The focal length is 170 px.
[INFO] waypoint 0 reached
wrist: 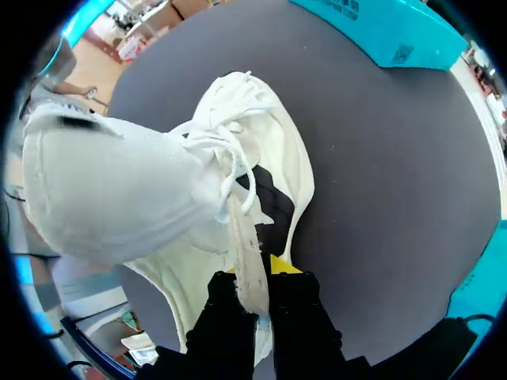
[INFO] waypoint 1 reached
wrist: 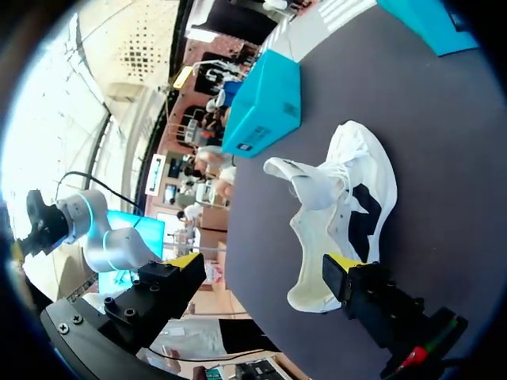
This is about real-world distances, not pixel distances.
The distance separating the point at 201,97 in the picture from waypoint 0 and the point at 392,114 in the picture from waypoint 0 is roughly 0.28 metres.
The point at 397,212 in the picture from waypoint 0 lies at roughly 0.15 metres from the camera.
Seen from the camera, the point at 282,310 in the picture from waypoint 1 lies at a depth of 0.36 metres.
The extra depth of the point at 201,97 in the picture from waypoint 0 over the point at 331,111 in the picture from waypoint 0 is 0.04 metres.
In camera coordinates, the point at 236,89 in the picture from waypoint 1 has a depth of 2.98 metres.
